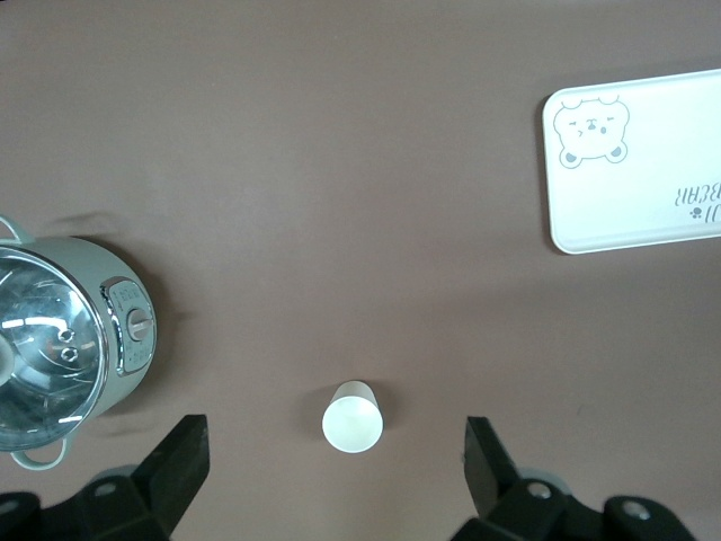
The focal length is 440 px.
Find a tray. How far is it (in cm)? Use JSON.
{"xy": [634, 145], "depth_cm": 59.0}
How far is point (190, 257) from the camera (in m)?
0.613
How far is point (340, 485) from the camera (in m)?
0.654
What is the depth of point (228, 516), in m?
0.661
